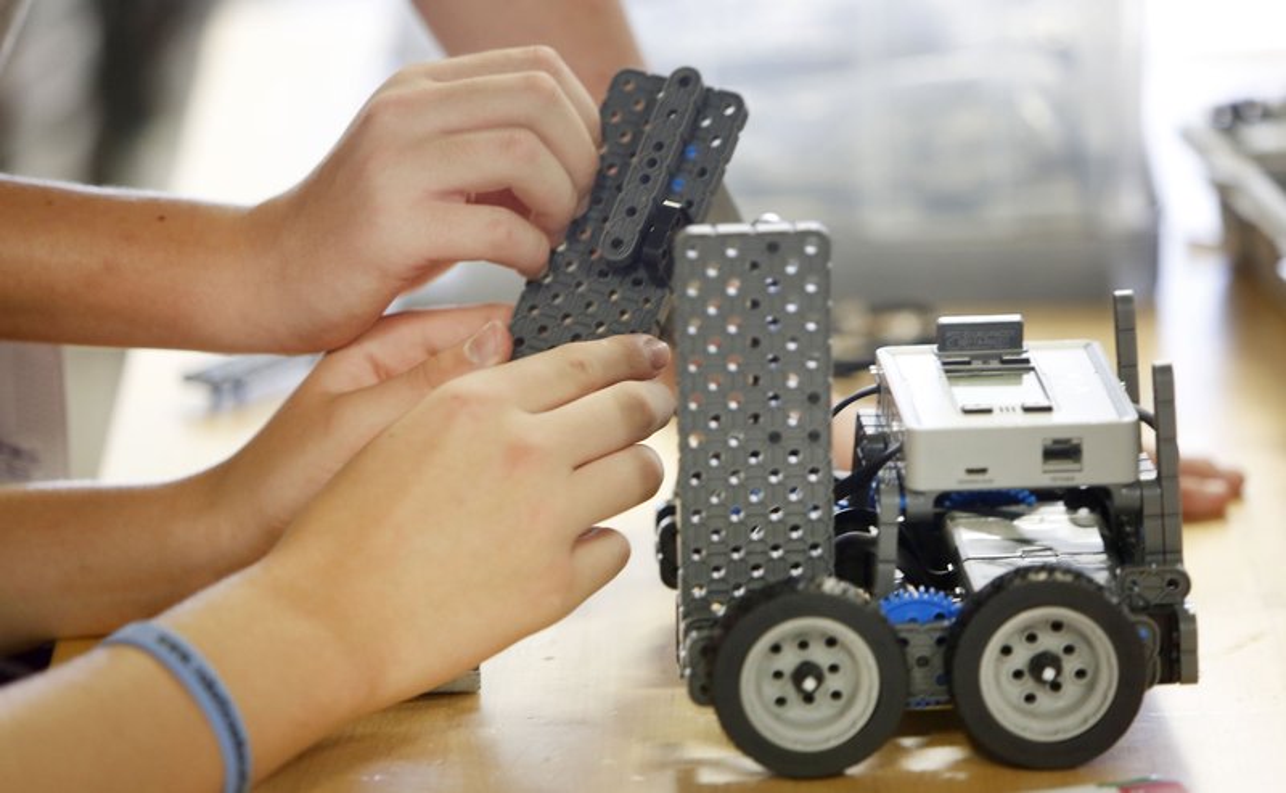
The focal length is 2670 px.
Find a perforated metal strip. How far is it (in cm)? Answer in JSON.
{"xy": [751, 412], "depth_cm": 84.4}
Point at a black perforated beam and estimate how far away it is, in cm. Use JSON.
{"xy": [632, 209], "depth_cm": 94.2}
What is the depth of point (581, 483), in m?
0.88
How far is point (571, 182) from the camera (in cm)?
95.8
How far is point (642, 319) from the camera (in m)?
0.94
